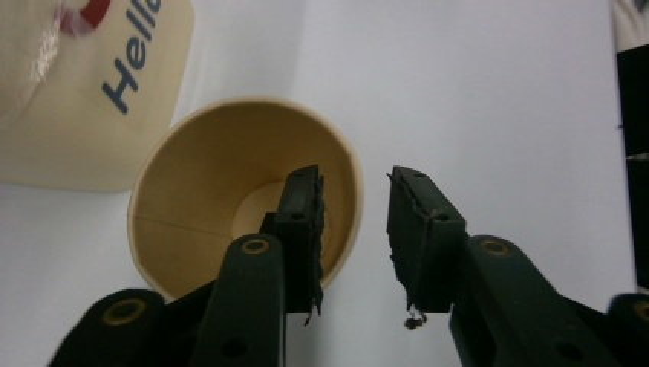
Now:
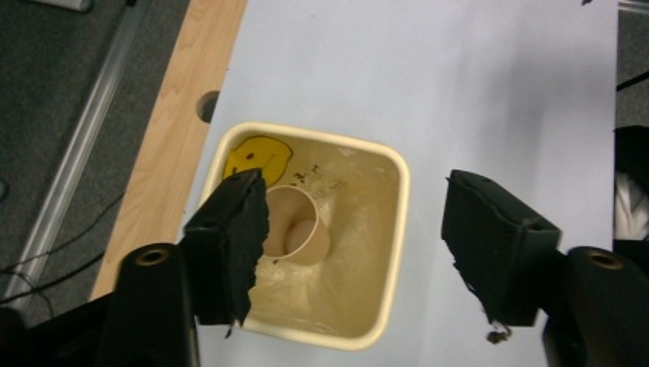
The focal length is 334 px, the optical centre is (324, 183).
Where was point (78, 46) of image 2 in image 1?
out of view
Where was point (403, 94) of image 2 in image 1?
out of view
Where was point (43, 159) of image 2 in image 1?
out of view
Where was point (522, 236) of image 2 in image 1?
on the gripper
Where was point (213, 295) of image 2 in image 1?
on the gripper
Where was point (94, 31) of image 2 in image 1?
out of view
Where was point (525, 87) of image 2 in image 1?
out of view
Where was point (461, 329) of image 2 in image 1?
hidden
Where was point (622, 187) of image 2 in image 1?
out of view
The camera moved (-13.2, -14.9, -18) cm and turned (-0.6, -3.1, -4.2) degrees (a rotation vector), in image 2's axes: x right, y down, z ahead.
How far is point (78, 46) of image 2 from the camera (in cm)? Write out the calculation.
Same point in image 1: out of view, so can't triangulate
Depth ≈ 126.1 cm
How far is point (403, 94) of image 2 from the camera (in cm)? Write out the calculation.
Same point in image 1: out of view, so can't triangulate
Depth ≈ 43.3 cm
